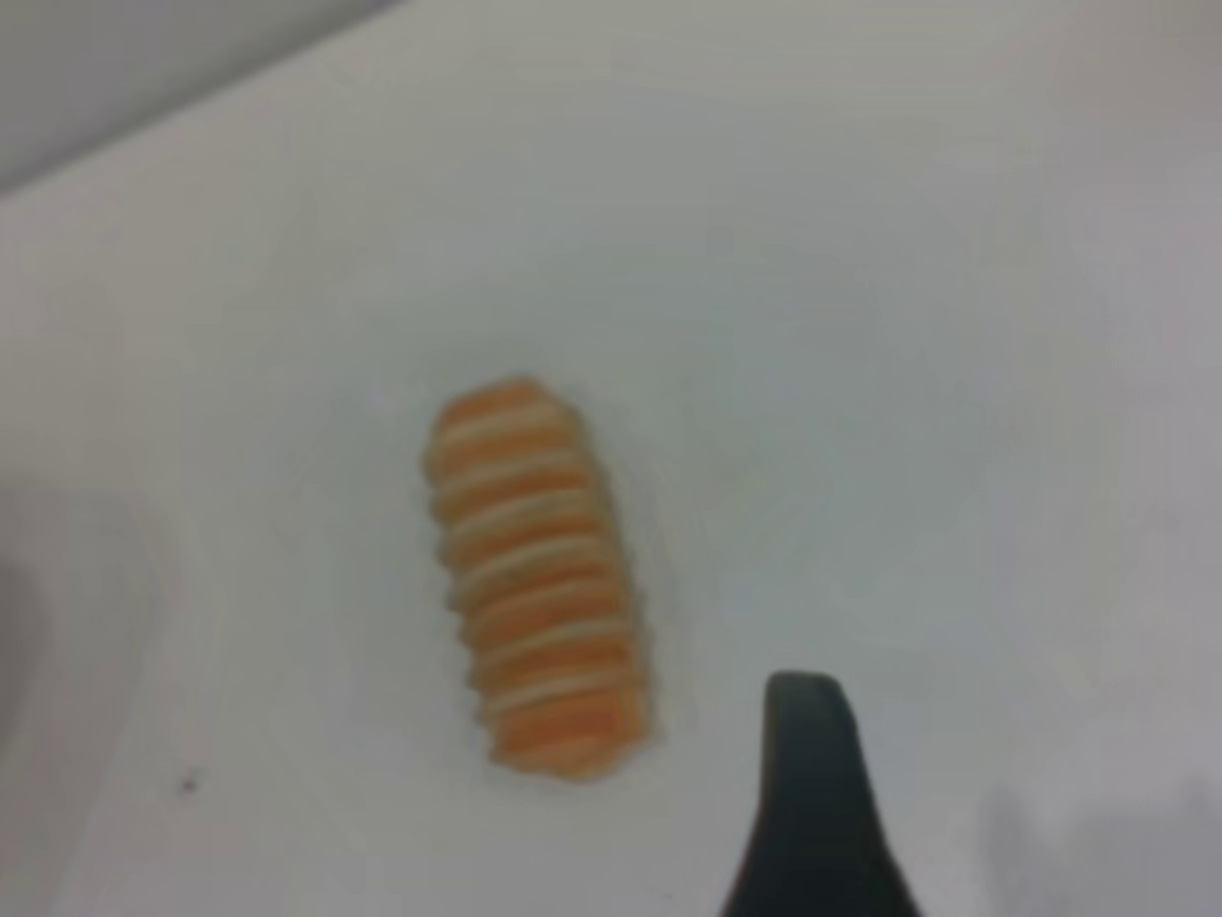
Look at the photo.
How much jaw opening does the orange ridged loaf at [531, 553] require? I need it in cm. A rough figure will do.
Approx. 6 centimetres.
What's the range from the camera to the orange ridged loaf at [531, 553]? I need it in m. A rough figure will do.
Approx. 0.39 metres.
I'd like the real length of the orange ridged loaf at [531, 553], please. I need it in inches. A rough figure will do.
Approx. 6 inches.
